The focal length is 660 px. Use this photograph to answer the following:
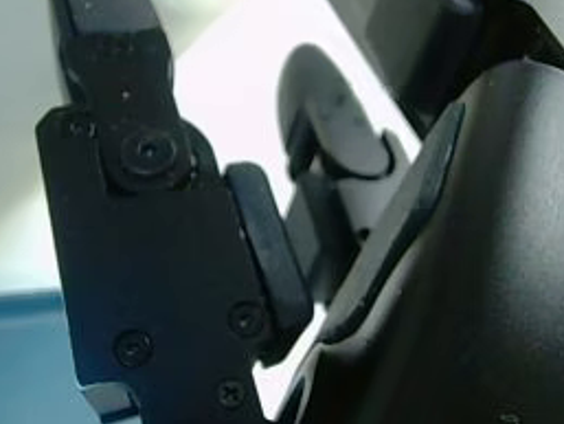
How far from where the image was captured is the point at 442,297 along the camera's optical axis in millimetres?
60

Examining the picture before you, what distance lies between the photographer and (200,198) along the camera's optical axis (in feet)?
0.26

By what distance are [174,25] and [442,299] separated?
0.11 metres

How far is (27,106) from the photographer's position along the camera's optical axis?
176 millimetres

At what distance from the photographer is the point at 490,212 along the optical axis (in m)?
0.06

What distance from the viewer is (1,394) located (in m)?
0.24

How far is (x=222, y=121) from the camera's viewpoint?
409 mm

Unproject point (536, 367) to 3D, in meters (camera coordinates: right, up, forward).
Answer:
(0.022, -0.013, 0.057)

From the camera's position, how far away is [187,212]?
0.08m

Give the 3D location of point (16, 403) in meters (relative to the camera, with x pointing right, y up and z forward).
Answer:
(-0.096, -0.069, 0.240)

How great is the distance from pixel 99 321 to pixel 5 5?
0.11 m

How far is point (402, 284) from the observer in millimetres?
64

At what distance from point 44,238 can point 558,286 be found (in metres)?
0.26

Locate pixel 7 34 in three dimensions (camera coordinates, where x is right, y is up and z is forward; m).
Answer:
(-0.065, 0.042, 0.159)

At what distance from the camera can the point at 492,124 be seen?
69 millimetres

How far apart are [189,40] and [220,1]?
0.48 inches
